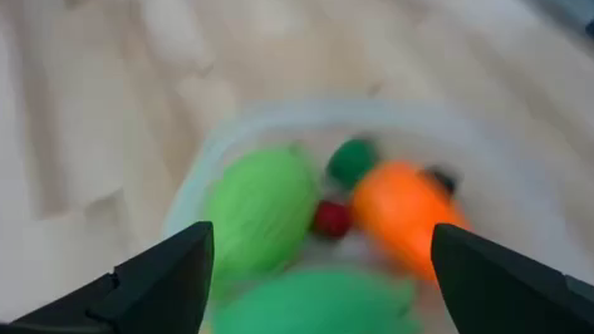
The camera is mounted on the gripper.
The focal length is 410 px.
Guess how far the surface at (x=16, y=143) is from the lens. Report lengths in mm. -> Approx. 277 mm.
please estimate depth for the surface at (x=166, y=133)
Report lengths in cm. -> Approx. 28.7 cm.
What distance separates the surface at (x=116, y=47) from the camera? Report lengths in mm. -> Approx. 342 mm.
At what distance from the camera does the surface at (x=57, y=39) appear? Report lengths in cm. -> Approx. 34.4 cm.
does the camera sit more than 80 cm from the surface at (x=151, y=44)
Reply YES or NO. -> NO.
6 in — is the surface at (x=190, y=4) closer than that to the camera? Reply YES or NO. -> NO.
